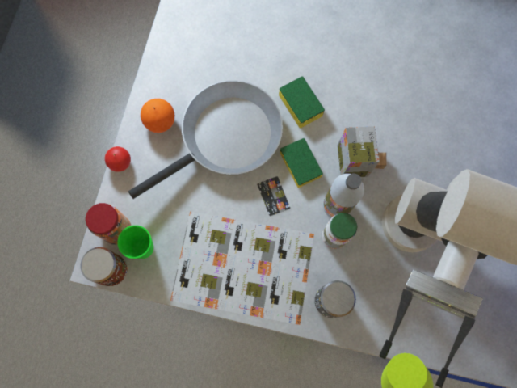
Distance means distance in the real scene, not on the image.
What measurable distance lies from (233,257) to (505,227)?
646 mm

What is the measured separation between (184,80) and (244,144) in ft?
0.752

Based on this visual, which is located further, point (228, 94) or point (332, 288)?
point (228, 94)

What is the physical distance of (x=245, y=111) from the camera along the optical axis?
4.214ft

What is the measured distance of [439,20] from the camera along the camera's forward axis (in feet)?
4.464

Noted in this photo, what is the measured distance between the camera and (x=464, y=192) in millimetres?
704

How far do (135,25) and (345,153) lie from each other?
141.8cm

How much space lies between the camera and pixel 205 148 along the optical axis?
1.258 meters

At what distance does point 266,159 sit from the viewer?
47.72 inches

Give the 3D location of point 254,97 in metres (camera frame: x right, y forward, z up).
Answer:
(-0.009, 1.278, 0.238)

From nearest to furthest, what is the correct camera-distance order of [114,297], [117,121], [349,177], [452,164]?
[349,177] → [452,164] → [114,297] → [117,121]

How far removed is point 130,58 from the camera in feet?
7.151

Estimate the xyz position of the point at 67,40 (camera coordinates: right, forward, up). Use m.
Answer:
(-0.810, 2.197, 0.649)

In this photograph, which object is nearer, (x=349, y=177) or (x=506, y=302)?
(x=349, y=177)

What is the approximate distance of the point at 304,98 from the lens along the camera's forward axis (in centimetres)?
125.7

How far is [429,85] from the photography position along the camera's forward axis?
1.313 m

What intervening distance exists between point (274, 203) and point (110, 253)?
15.36 inches

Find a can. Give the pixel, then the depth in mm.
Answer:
(335, 299), 1067 mm
